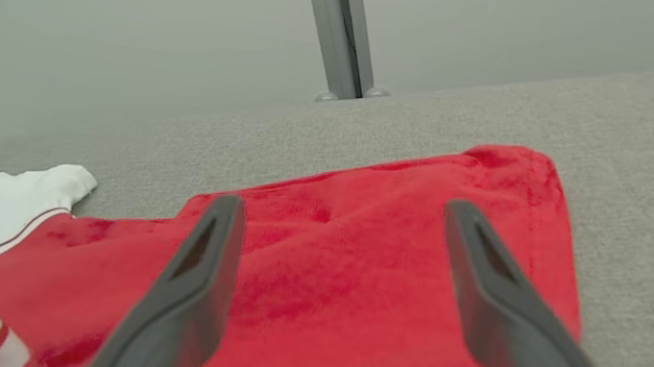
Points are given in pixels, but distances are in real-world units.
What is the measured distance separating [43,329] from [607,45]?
2.156 feet

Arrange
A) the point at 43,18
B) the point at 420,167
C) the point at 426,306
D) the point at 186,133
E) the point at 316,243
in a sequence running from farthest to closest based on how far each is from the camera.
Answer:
the point at 43,18 → the point at 186,133 → the point at 420,167 → the point at 316,243 → the point at 426,306

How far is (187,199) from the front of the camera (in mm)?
298

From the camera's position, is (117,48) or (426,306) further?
(117,48)

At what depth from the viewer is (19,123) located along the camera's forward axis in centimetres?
81.7

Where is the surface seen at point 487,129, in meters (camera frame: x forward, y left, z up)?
(0.316, -0.101, 0.034)

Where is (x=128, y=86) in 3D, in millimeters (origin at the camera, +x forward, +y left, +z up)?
(749, 287, 142)

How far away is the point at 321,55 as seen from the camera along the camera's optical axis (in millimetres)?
681

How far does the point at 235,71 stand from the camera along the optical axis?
2.337ft

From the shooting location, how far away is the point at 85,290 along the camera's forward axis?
0.220 m

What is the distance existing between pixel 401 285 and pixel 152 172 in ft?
0.669

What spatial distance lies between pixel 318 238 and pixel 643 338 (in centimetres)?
12.7

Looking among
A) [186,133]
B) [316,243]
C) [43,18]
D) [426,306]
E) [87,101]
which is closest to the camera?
[426,306]

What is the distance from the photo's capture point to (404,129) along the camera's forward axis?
33.5cm

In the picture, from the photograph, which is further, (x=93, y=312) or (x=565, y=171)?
(x=565, y=171)

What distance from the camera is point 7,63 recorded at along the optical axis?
0.757 m

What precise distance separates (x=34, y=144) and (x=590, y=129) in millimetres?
429

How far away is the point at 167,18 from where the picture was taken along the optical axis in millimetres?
682

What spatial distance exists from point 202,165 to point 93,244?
0.361 ft

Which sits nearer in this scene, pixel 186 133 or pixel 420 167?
pixel 420 167

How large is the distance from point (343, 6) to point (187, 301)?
62.7cm

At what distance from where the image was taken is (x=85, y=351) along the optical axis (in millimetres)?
197

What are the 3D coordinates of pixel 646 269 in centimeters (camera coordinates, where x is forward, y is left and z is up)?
(19.8, -13.0, -3.5)
